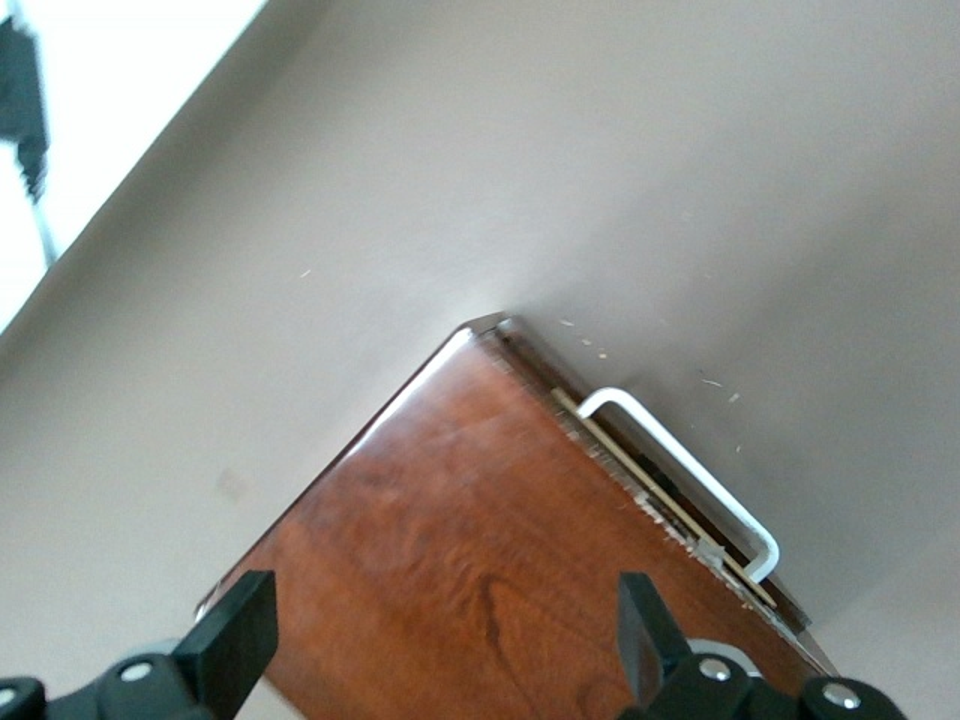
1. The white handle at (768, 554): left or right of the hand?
right
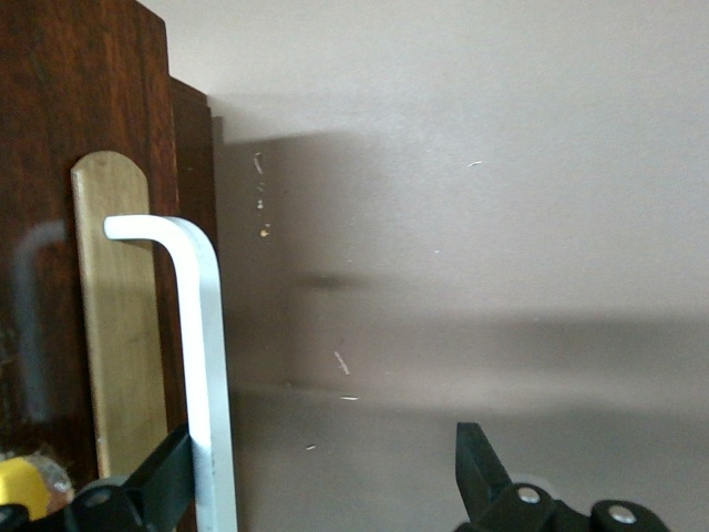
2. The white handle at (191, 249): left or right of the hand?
left
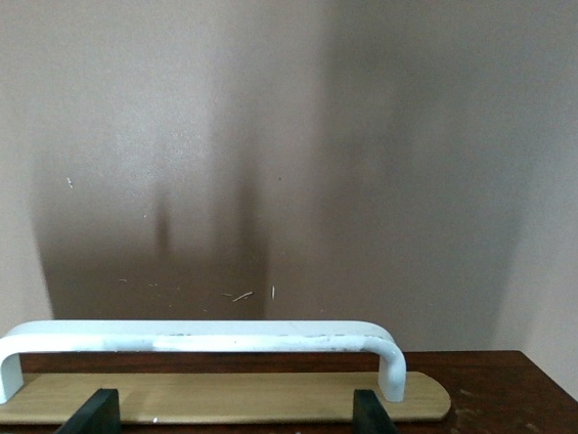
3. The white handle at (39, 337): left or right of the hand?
left
